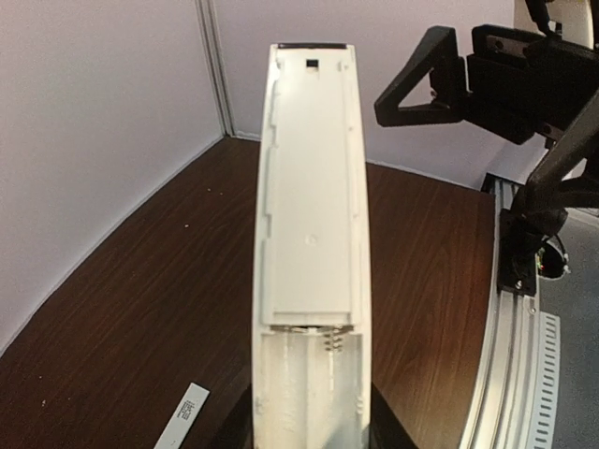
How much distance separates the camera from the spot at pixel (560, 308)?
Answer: 38.1 cm
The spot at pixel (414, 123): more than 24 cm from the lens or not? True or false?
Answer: False
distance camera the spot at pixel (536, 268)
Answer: 43.6 cm
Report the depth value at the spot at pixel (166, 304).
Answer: 44.9 cm
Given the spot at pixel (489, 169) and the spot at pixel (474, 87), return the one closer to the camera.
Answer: The spot at pixel (474, 87)
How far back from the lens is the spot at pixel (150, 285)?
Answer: 47.7 cm
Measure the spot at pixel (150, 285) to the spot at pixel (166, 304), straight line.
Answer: 5.6 cm
